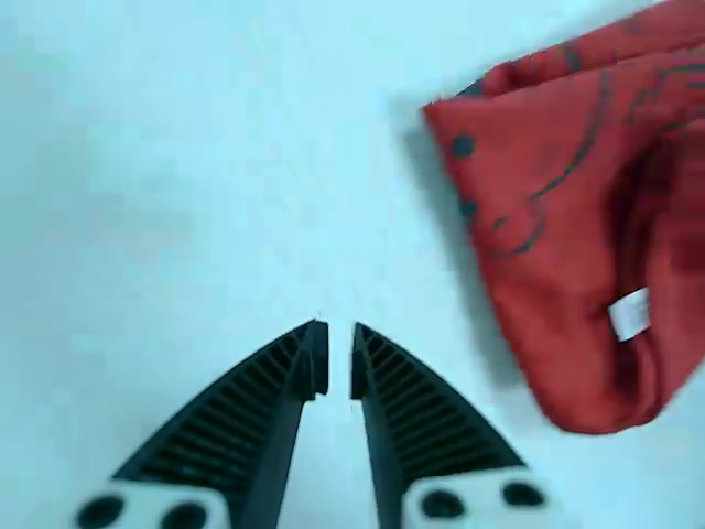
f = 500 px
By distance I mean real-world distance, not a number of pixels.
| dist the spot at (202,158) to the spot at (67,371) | 14 centimetres. |
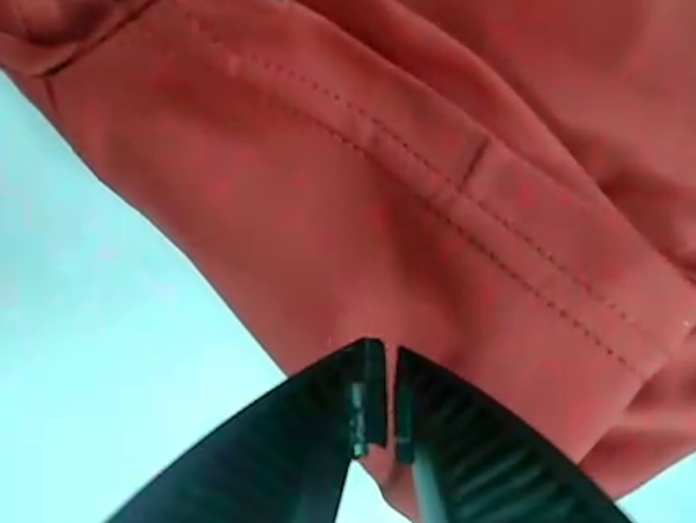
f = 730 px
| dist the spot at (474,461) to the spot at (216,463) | 3 centimetres. |
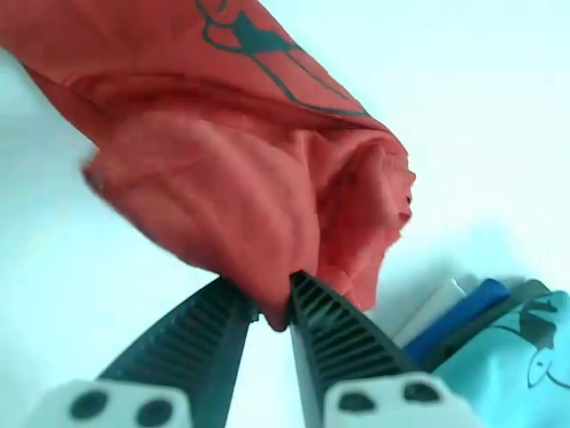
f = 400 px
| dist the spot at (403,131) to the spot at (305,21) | 9 centimetres. |
